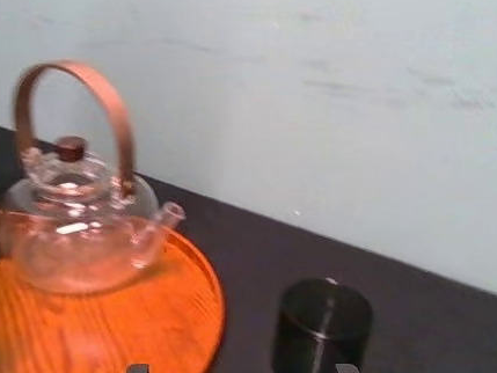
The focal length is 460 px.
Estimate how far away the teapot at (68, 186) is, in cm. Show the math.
True span: about 18.6 cm
Endpoints: (16, 94), (123, 284)
Span in the image = sqrt((123 - 16)^2 + (284 - 94)^2) = 218 px
Distance = focal length * true span / span in the image = 460 * 18.6 / 218 = 39.2 cm
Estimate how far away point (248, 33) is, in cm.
49.2
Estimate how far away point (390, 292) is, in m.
0.431
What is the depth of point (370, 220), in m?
0.498
